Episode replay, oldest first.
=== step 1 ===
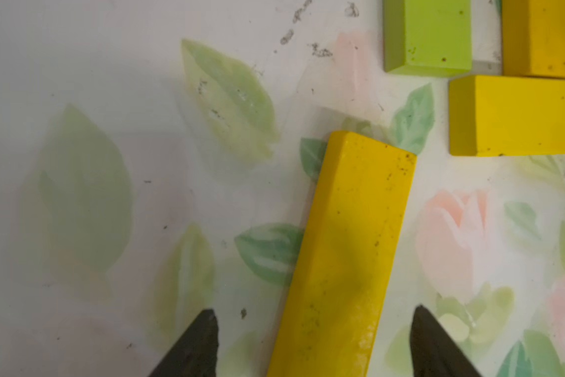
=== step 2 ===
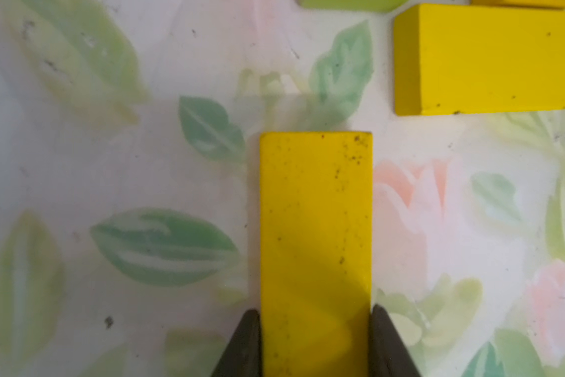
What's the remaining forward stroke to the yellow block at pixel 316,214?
6 millimeters.
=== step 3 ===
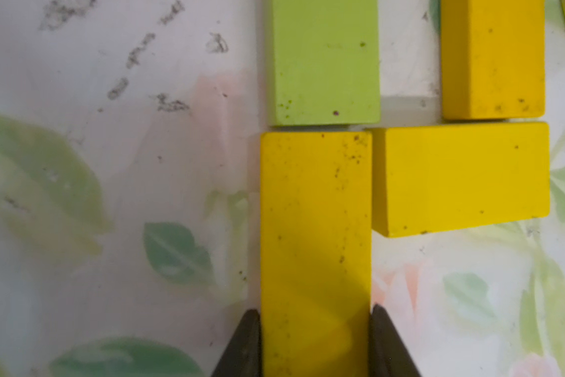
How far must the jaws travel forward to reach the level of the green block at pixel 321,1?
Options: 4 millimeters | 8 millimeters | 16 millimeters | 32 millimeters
32 millimeters
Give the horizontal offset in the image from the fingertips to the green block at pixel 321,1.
Right by 1 millimeter.
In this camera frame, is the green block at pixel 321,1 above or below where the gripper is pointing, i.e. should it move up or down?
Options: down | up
up
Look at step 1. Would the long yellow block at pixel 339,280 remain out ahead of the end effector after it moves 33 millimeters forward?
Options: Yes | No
No
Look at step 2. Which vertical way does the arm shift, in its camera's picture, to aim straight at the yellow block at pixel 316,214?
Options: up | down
up
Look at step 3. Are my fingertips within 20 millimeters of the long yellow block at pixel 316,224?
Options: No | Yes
No
